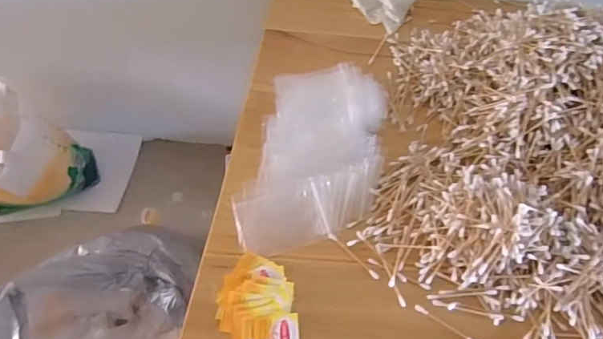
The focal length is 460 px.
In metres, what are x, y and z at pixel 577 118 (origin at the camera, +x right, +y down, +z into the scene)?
(0.363, -0.068, 0.565)

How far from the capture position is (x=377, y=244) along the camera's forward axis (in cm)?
53.4

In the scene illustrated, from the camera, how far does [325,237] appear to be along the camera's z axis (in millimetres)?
539

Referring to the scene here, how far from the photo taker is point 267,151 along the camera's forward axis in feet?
1.918

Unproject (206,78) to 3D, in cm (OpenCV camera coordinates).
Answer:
(-35.2, -34.4, 174.3)

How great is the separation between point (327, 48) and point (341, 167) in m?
0.262

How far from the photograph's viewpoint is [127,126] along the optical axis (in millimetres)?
1600

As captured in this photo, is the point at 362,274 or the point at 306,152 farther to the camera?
the point at 306,152

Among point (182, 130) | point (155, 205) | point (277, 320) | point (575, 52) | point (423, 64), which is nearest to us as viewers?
point (277, 320)

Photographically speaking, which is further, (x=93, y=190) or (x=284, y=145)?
(x=93, y=190)

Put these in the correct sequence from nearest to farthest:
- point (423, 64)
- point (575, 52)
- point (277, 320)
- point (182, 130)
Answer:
point (277, 320) → point (575, 52) → point (423, 64) → point (182, 130)

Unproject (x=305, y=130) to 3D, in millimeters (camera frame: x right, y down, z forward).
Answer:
(7, -52, 588)

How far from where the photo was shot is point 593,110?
0.557 meters

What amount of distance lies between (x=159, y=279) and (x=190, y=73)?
3.203ft

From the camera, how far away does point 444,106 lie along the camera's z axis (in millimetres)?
636

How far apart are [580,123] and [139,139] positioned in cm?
133.2

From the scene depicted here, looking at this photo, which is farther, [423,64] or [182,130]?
[182,130]

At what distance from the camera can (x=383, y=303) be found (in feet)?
1.628

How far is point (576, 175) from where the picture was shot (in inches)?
21.04

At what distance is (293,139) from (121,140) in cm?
112.8

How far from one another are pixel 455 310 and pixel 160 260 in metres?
0.689

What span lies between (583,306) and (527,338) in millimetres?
76

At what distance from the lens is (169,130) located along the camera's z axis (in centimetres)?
164.9
